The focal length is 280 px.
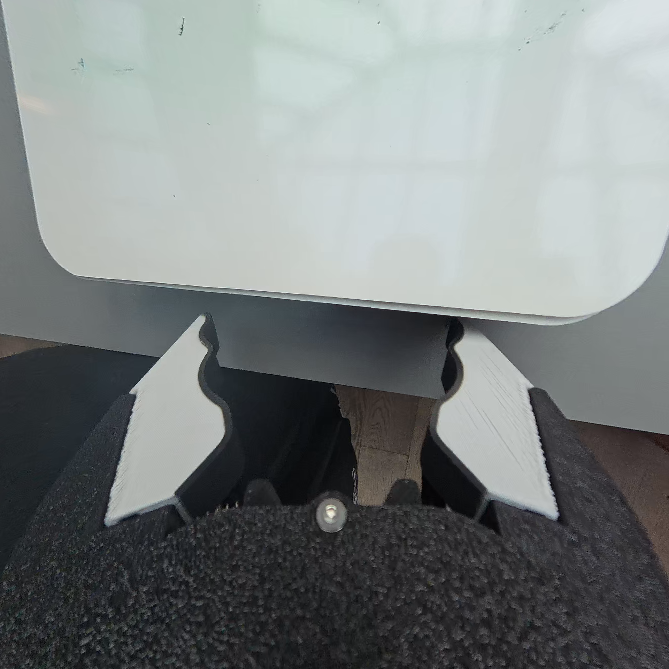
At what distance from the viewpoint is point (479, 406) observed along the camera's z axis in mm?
79

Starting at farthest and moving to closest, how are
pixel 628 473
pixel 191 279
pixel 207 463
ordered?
pixel 628 473, pixel 191 279, pixel 207 463

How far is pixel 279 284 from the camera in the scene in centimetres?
10.7

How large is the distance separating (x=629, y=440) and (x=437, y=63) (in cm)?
116.2

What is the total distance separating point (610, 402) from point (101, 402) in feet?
0.92

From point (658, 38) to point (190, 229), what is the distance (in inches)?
5.88

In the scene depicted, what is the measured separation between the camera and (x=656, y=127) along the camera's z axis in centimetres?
7.6

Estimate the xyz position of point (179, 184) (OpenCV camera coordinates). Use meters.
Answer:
(-0.059, -0.057, 0.107)

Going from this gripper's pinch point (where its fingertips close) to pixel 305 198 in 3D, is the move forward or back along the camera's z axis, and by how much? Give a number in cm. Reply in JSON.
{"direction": "back", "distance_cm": 5.4}

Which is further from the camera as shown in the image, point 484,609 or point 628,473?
point 628,473

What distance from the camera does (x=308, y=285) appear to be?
10.5 cm

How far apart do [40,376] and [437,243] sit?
0.25 meters

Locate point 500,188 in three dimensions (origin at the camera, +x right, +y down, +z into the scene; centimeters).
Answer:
(5.1, -4.5, 8.6)

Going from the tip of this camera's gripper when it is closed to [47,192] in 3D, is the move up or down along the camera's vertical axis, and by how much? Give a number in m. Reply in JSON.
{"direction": "up", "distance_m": 0.046}

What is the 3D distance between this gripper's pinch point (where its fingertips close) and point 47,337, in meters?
0.22

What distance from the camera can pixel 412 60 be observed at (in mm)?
84

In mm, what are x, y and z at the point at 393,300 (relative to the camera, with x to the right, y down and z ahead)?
(21, -12, 100)

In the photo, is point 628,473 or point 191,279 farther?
point 628,473

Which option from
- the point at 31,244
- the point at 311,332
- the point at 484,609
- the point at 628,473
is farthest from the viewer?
the point at 628,473

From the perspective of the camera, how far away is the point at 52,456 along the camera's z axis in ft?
0.46

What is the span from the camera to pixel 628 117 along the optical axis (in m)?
0.08

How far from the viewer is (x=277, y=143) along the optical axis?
9.7 centimetres

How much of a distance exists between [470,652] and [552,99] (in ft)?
0.41

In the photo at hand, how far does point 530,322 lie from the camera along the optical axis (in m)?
0.09

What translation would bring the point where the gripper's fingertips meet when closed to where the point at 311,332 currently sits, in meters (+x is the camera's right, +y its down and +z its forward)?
(-0.013, 0.013, 0.012)

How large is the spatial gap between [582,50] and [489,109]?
25 millimetres

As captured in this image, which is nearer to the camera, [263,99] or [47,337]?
[263,99]
